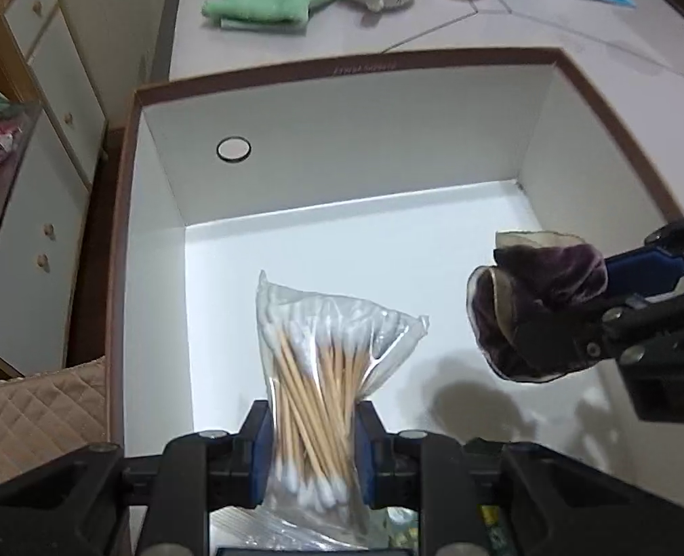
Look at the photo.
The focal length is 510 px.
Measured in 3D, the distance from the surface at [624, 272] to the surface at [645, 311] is five centimetres.
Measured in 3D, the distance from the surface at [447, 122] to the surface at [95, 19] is one hundred nineteen centimetres.
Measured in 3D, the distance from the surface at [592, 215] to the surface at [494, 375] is eleven centimetres.
